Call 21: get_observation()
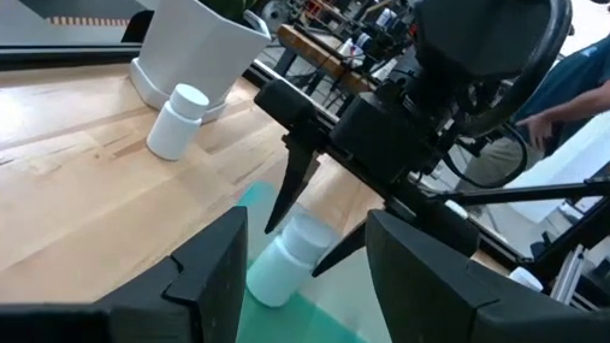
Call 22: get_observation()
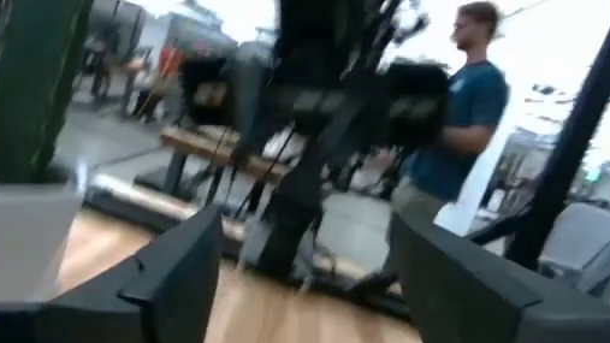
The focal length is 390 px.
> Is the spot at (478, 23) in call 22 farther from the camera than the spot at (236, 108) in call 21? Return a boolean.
true
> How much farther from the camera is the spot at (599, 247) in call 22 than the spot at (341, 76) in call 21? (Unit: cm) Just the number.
52.0
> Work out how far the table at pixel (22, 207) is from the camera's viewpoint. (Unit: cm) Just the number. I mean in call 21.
25.7
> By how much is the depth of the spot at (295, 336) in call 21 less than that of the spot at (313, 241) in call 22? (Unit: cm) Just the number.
34.7
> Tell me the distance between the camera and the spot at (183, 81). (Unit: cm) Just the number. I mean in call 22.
28.9
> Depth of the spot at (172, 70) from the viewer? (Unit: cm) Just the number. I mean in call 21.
44.3
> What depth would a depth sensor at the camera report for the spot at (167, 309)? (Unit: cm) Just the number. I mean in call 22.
6.6
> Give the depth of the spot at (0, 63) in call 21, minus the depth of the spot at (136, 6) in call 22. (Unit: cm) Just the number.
-472.2
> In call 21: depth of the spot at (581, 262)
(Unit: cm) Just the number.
70.6
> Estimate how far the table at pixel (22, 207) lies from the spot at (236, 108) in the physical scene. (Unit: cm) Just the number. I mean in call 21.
39.5
